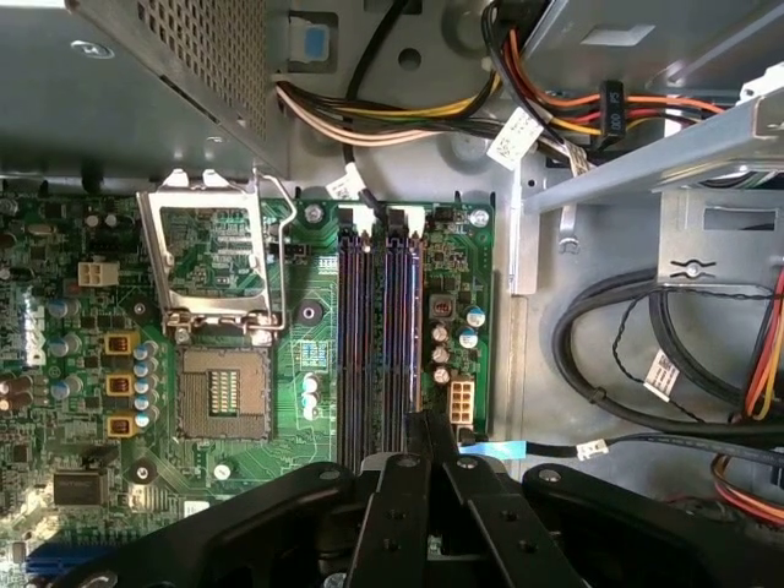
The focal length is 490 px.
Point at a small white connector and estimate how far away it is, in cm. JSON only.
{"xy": [463, 398], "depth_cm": 21.1}
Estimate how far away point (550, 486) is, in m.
0.11
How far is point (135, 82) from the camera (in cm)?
9.6
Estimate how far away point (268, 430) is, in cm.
21.5
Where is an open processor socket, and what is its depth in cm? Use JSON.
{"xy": [221, 319], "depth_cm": 20.7}
